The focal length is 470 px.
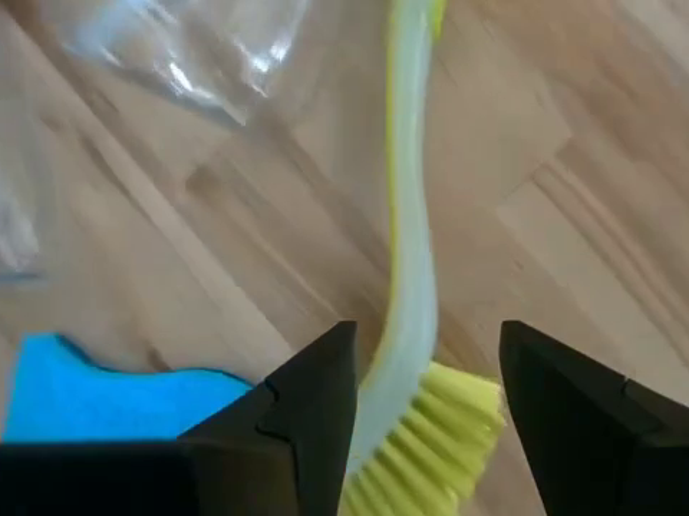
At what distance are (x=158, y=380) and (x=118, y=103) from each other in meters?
0.11

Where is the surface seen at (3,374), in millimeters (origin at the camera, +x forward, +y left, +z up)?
(213, 145, -50)

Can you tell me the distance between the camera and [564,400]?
72 mm

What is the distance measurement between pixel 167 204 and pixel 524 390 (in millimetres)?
154

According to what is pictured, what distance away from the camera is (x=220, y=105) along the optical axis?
18.3 cm

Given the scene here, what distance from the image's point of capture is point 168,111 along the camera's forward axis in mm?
189

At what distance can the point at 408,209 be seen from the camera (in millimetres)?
157

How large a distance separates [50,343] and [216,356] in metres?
0.07

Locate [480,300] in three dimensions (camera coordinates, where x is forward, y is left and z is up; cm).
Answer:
(15.9, -4.8, -1.5)

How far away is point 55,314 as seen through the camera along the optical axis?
0.675ft

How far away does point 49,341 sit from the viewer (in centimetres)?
20.1

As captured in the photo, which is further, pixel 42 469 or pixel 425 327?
pixel 425 327

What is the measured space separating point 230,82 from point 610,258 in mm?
152

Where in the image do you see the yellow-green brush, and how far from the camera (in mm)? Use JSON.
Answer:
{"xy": [412, 287], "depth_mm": 148}

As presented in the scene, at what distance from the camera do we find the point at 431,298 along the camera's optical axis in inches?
5.88

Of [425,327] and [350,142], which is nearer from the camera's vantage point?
[425,327]

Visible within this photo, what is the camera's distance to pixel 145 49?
0.627 ft
